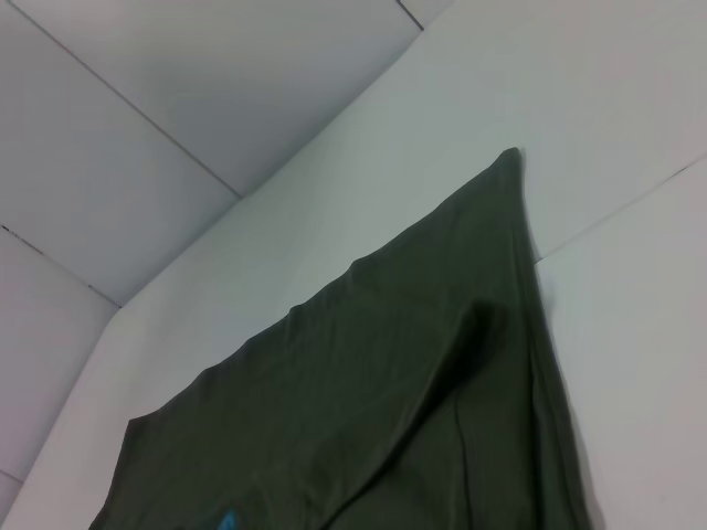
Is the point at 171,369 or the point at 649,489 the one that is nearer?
the point at 649,489

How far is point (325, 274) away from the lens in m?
0.630

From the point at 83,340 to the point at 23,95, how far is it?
1.421 ft

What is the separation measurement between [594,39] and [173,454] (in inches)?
20.00

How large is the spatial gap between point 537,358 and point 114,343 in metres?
0.923

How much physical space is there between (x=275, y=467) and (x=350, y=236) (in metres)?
0.246

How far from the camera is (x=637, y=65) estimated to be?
0.454 m

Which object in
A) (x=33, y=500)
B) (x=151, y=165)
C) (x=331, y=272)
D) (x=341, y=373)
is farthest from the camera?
(x=151, y=165)

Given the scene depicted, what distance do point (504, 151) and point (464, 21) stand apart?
0.353 m

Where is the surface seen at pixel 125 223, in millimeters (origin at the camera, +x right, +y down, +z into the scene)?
(-396, -74, 1138)

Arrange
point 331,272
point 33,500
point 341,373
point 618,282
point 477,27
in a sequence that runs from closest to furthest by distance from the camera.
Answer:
point 618,282, point 341,373, point 331,272, point 477,27, point 33,500

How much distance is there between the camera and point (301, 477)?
0.437m

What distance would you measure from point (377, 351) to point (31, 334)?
0.871 metres

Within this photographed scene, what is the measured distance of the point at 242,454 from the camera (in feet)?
1.709

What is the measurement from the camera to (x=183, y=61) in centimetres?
93.8

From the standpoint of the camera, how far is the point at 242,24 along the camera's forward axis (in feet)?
2.948

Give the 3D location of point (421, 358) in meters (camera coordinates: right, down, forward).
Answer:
(0.039, 0.057, 0.421)

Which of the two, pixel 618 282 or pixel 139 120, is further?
pixel 139 120

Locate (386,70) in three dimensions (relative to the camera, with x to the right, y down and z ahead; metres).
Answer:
(0.036, -0.270, 0.920)

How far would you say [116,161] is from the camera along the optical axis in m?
1.057

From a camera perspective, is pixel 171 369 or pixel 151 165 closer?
pixel 171 369

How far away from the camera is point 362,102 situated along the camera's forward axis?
35.91 inches

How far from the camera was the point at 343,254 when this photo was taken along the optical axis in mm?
627
